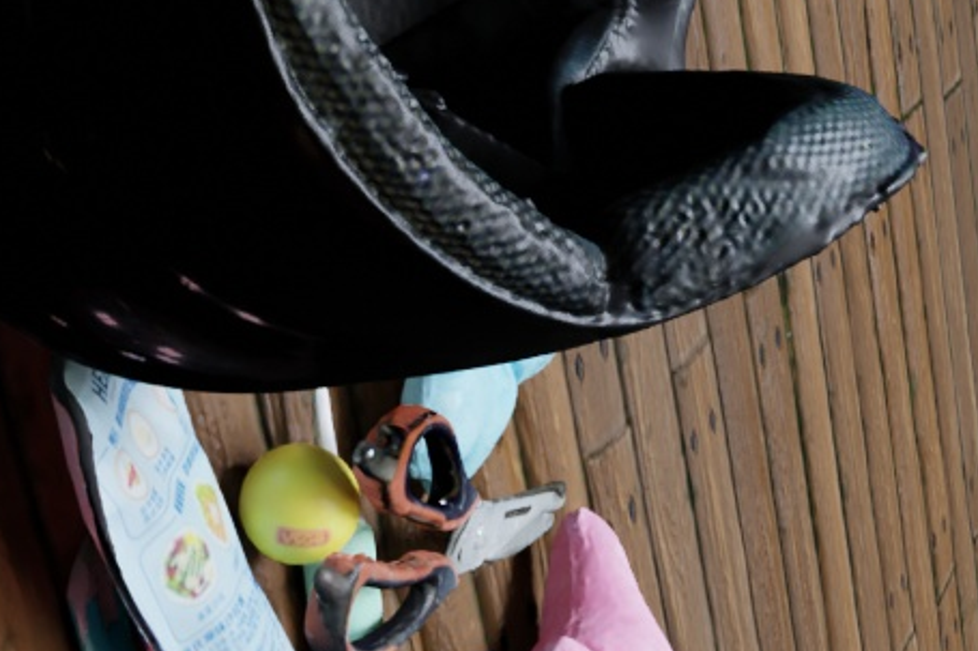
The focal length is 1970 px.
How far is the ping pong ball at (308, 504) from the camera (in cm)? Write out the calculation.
Edges: (238, 505), (362, 505)
True span: about 4.1 cm
Span in pixels = 362 - 238 = 124 px
Depth = focal length * true span / span in pixels = 1970 * 4.1 / 124 = 65.1 cm
